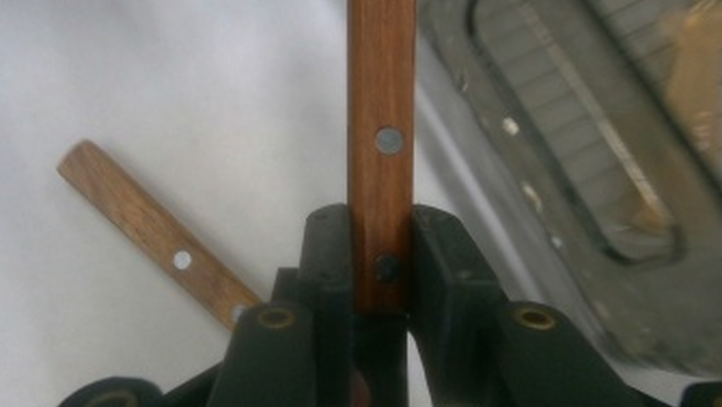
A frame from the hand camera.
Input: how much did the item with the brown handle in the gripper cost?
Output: can't tell from the photo
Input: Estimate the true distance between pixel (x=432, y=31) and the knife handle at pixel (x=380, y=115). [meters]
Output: 0.10 m
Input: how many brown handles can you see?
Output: two of them
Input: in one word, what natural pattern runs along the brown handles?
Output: woodgrain
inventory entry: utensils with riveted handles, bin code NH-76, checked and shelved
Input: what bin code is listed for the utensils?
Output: the bin code listed is NH-76.
